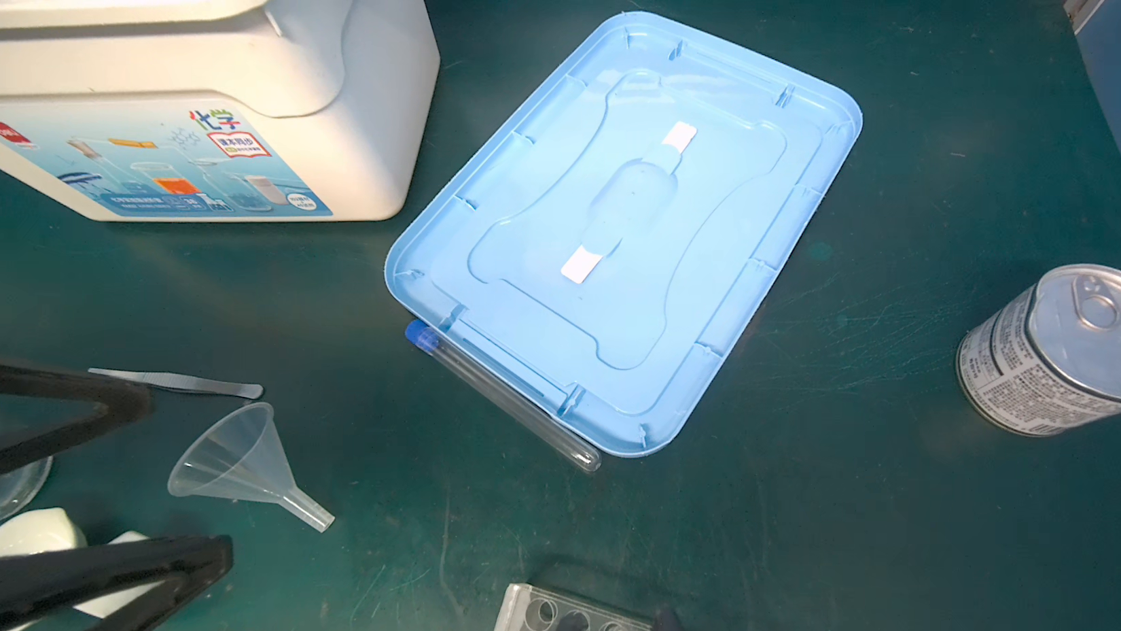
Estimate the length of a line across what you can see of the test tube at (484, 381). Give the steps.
Real span ≈ 16.0 cm
Edges: (408, 326), (599, 466)
Span in pixels = √((599 - 408)² + (466 - 326)²) = 237 px
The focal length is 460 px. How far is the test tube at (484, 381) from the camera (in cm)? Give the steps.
Depth = focal length × real span / span in pixels = 460 × 16.0 / 237 = 31.1 cm
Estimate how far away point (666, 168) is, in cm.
36.4
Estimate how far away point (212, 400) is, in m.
0.319
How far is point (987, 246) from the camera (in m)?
0.329
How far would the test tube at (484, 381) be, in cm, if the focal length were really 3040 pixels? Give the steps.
Depth = focal length × real span / span in pixels = 3040 × 16.0 / 237 = 205.2 cm
